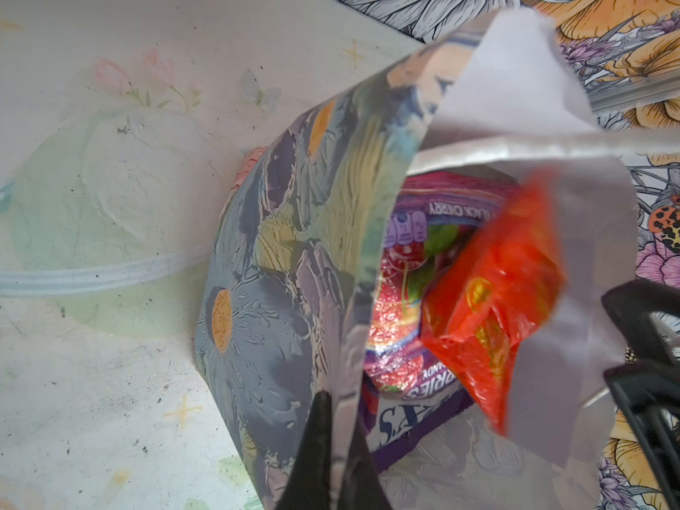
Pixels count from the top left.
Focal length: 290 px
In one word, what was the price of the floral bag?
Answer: Unknown
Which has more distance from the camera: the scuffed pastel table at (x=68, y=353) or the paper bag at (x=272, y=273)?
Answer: scuffed pastel table
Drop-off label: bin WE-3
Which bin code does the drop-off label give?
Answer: The drop-off label gives bin WE-3.
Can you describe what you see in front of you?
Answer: I'm looking into an open floral-patterned bag with a white handle, which has a shiny red packet and a purple candy packet in it. It sits on a pale, scuffed surface with faded pastel marks, and there is a bold floral print along the right side. Black gripper parts show at the bottom and right edges.
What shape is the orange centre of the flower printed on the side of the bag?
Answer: A rounded oval
